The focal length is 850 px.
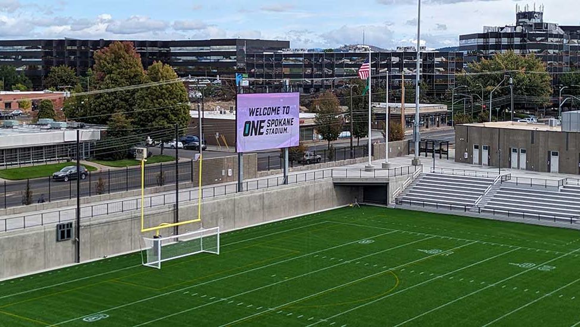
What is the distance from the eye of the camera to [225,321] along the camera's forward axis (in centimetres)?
2850

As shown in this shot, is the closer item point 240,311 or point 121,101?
point 240,311

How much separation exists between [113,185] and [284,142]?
10.5 meters

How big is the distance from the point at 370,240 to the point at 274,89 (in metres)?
14.2

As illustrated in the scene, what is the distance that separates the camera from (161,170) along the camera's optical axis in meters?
50.3

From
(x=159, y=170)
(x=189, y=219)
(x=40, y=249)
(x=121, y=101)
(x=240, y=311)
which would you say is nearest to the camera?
(x=240, y=311)

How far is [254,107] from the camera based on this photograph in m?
48.8

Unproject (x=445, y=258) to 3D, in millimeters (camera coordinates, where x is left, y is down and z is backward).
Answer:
(-7160, 4340, -38875)

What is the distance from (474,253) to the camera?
1567 inches

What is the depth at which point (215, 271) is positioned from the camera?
119 feet

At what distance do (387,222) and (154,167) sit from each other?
2193 centimetres

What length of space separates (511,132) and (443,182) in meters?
9.12

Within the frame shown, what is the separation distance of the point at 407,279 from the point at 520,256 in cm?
743

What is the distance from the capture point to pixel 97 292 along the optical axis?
32438 millimetres

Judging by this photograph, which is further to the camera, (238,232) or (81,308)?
(238,232)

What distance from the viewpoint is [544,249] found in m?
40.8

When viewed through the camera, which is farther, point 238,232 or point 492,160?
point 492,160

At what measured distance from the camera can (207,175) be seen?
51.7 m

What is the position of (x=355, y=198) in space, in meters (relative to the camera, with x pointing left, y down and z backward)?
(-4.33, 2.29, -55.69)

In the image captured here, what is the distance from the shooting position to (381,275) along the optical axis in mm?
35312

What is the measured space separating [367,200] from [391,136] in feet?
76.1

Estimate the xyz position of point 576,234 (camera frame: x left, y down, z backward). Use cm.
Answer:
(-1507, 374, -4444)

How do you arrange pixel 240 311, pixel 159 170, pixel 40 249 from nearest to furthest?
pixel 240 311
pixel 40 249
pixel 159 170
